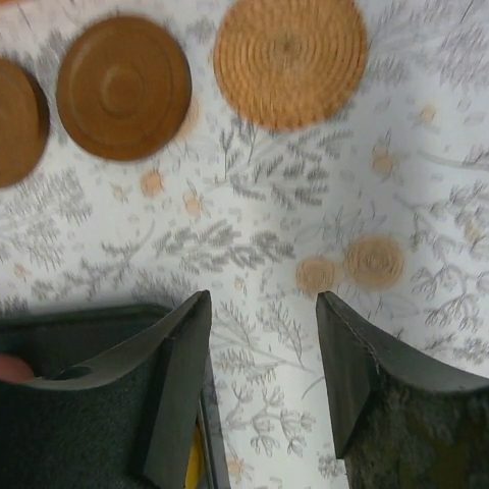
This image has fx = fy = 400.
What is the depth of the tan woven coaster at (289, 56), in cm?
27.8
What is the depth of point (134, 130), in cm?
29.7
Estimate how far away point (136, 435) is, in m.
0.065
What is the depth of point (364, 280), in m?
0.274
